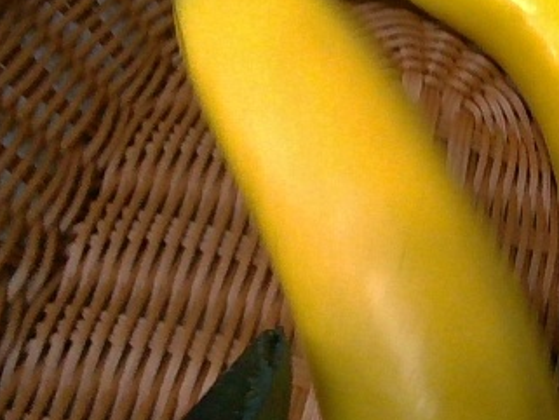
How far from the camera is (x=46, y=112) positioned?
0.680 feet

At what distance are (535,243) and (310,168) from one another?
11.4 cm

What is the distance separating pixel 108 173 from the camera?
0.728ft

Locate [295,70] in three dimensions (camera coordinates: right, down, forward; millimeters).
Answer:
(3, -28, 141)

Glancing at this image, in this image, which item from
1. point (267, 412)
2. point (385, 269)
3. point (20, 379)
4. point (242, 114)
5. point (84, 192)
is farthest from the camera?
point (84, 192)

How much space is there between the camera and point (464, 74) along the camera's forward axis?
237 millimetres

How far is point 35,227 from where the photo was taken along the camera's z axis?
0.206m

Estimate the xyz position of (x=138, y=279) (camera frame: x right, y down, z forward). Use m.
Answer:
(-0.039, 0.020, 0.206)

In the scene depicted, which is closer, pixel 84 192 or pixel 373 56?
pixel 373 56

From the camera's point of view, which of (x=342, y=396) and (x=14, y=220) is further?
(x=14, y=220)

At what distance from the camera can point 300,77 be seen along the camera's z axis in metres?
0.139

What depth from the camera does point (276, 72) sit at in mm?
141

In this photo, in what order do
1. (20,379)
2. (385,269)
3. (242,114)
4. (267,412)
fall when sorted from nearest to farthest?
(267,412) → (385,269) → (242,114) → (20,379)

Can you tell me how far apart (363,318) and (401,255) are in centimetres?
1.3

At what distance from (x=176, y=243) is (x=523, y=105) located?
0.411 ft

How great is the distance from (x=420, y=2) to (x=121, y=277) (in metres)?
0.133

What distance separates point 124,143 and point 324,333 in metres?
0.122

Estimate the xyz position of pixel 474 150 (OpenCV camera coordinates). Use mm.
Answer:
(66, -20, 227)

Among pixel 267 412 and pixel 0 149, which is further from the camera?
pixel 0 149

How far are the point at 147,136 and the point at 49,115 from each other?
0.099 ft

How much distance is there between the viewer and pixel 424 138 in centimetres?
14.1

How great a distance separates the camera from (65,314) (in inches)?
8.00

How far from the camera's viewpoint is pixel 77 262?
8.27 inches
